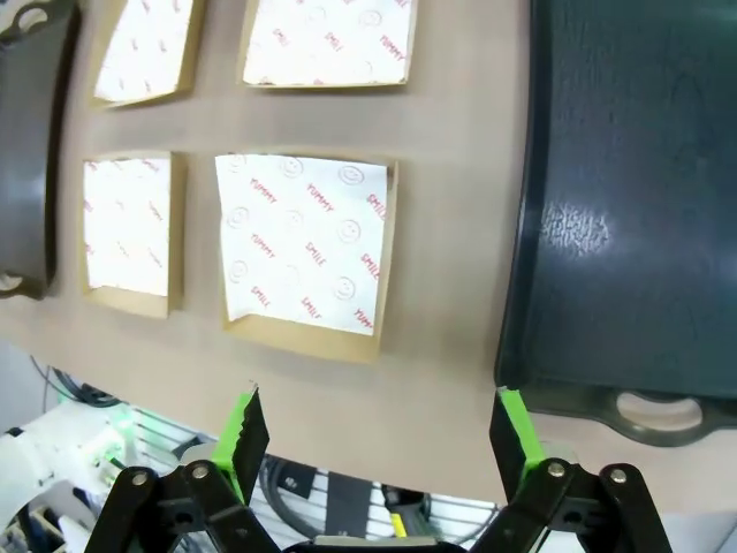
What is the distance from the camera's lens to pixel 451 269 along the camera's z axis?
11.67 inches

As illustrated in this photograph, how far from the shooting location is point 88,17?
1.115 ft

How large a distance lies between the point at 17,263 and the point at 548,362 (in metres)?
0.63

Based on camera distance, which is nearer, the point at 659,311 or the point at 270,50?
the point at 659,311

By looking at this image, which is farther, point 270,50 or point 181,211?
point 181,211

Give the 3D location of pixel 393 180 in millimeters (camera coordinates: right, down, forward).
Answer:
(16, -75, 292)

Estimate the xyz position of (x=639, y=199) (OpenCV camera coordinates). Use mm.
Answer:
(189, -60, 248)

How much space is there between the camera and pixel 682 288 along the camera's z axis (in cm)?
24.9

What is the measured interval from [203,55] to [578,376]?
0.41 meters

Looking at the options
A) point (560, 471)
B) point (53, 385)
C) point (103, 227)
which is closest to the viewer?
point (560, 471)

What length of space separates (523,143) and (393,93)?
0.328ft

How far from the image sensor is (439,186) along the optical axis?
11.33 inches

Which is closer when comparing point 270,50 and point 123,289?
point 270,50

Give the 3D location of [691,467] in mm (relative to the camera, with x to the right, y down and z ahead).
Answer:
(289, 163, 271)

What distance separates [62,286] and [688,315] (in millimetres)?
628

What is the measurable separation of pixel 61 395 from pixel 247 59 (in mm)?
669

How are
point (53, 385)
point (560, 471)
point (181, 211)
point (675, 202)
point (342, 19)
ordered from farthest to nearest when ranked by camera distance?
point (53, 385)
point (181, 211)
point (342, 19)
point (675, 202)
point (560, 471)

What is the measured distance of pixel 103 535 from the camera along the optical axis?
6.6 centimetres

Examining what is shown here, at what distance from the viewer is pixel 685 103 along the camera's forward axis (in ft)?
0.73

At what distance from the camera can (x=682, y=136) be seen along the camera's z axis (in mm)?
230

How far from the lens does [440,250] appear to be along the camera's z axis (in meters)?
0.30

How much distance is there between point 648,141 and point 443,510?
462 millimetres

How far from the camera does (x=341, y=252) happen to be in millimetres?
315
